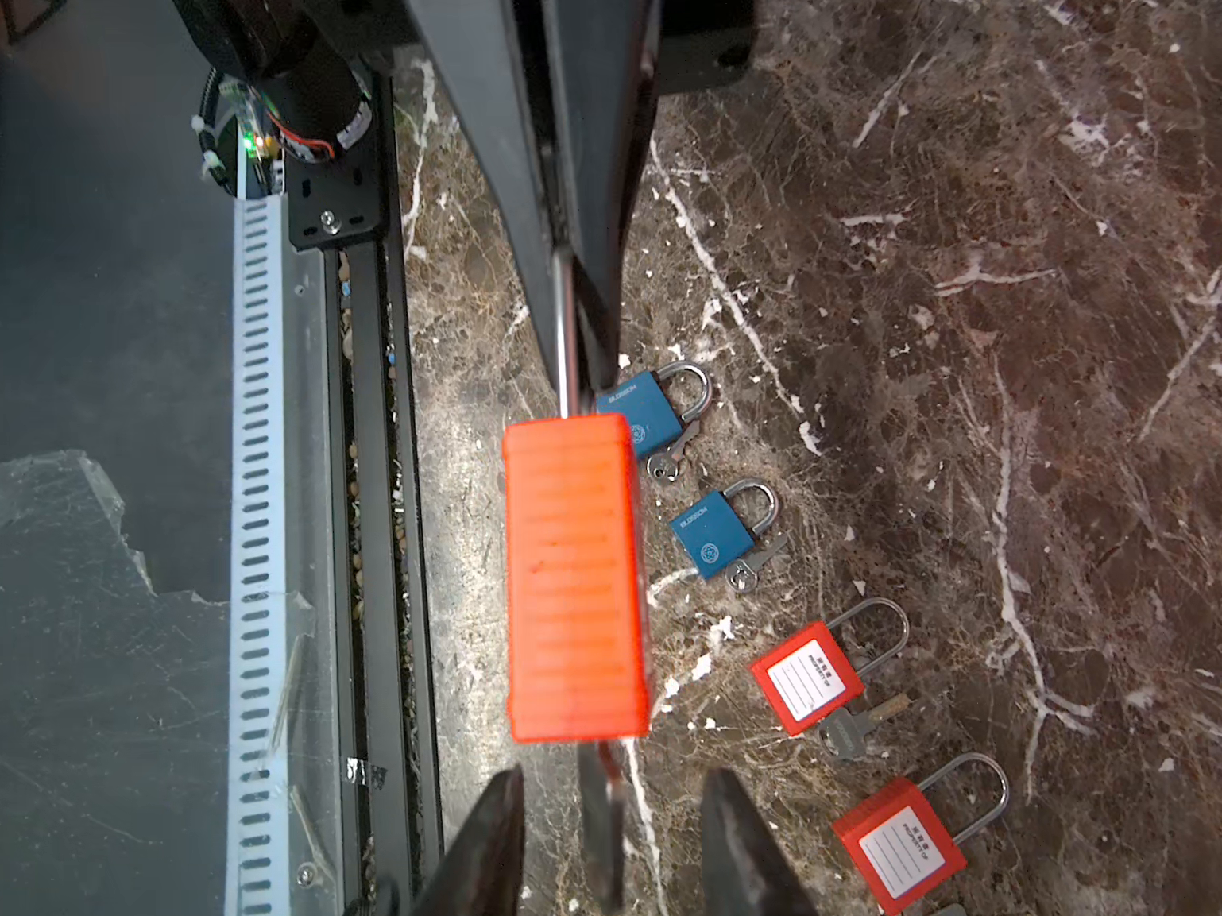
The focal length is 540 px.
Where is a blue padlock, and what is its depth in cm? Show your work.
Pixel: (717, 541)
Opposite edges: (693, 562), (779, 510)
Size in pixels = √((779 - 693)² + (562 - 510)²) = 100 px
Physical size ≈ 5.7 cm
Distance from the camera = focal length × physical size / size in pixels = 540 × 5.7 / 100 = 30.8 cm
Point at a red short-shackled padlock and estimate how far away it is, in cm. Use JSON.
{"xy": [902, 848], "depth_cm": 26.0}
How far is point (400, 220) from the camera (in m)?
0.39
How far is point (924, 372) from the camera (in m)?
0.33
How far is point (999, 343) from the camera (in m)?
0.33
